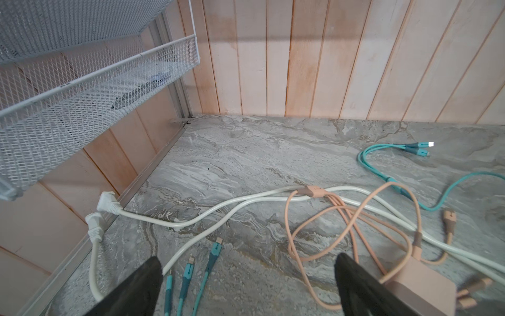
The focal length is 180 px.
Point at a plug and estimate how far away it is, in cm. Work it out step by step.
Position in the image: (95, 221)
Endpoints: (93, 212), (99, 242)
Span in the image = √((99 − 93)² + (242 − 212)²) = 31 px
True span ≈ 4.5 cm
Distance = focal length × true span ÷ span in the image = 180 × 4.5 ÷ 31 = 26.1 cm
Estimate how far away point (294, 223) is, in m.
0.240
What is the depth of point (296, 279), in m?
0.194
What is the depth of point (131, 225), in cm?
25.7
